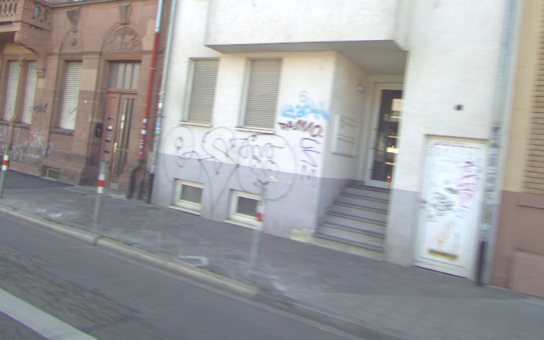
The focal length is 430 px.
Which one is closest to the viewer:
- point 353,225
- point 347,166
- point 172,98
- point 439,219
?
point 439,219

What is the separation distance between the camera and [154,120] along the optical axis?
403 inches

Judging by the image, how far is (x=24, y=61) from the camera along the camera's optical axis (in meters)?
13.6

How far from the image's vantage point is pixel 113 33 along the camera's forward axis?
11.2 meters

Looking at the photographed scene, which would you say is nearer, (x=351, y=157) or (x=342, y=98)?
(x=342, y=98)

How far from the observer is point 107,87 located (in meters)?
11.6

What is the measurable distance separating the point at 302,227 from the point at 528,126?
4008 millimetres

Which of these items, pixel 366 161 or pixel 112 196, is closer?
pixel 366 161

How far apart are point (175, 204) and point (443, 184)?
5.84 metres

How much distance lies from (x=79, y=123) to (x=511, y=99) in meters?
10.4

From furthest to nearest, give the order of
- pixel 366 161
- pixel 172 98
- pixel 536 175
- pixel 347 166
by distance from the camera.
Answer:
pixel 172 98, pixel 366 161, pixel 347 166, pixel 536 175

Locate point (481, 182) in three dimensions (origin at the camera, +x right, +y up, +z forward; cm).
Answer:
(324, -19, 651)

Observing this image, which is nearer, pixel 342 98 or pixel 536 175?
pixel 536 175

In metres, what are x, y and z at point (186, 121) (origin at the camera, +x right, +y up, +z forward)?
(-1.96, 1.07, 9.81)

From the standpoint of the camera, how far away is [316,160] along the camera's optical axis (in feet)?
25.7

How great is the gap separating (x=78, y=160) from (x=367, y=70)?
788cm

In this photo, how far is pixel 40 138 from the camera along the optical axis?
12.7 metres

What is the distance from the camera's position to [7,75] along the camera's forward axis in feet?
46.8

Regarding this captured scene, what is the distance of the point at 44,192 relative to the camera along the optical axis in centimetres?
1008

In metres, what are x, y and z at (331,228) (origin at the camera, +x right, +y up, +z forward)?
(1.09, -1.04, 7.81)

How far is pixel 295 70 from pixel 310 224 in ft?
9.30

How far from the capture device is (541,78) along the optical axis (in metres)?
5.98

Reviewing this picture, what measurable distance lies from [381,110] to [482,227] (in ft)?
14.9
